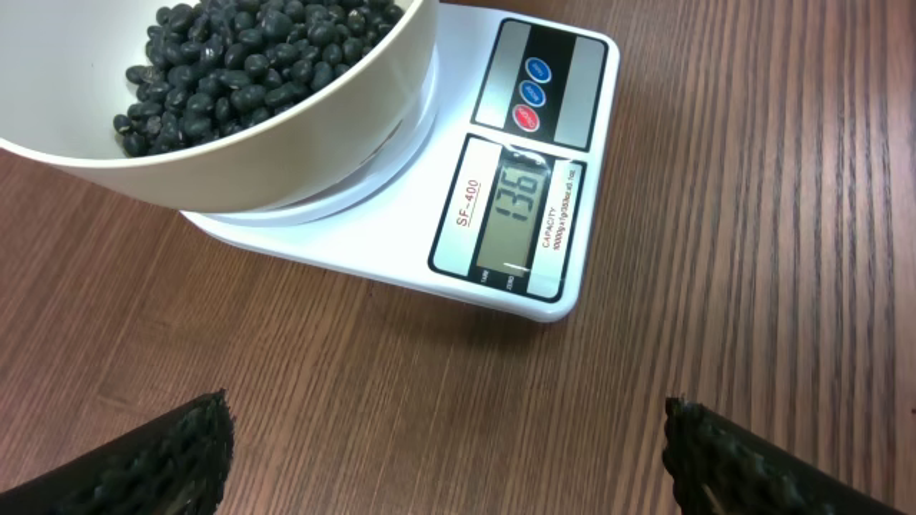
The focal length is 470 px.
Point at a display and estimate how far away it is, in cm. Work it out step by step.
Position in the image: (513, 219)
Opposite edges: (488, 213), (536, 224)
Size in pixels = √((536 - 488)² + (224 - 213)²) = 49 px
True size ≈ 2.1 cm
Depth = focal length × true size / size in pixels = 470 × 2.1 / 49 = 20.1 cm
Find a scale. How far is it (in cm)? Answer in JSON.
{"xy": [455, 221], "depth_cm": 19.8}
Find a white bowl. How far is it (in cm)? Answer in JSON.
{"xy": [72, 42], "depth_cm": 19.0}
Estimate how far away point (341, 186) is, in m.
0.19
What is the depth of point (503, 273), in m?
0.19
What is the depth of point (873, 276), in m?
0.20
